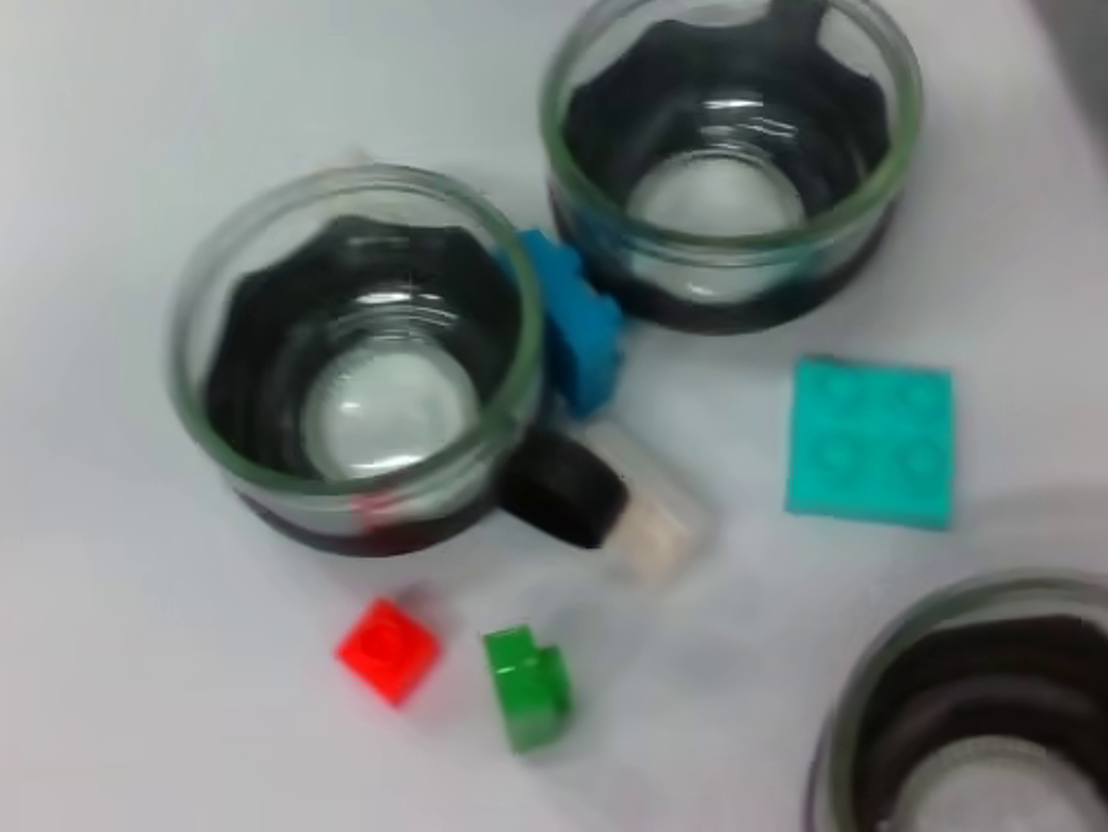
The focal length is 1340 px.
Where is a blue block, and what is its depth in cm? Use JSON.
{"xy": [874, 428], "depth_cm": 27.7}
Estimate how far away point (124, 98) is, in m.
0.36
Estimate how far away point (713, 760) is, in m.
0.26
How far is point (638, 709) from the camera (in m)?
0.27
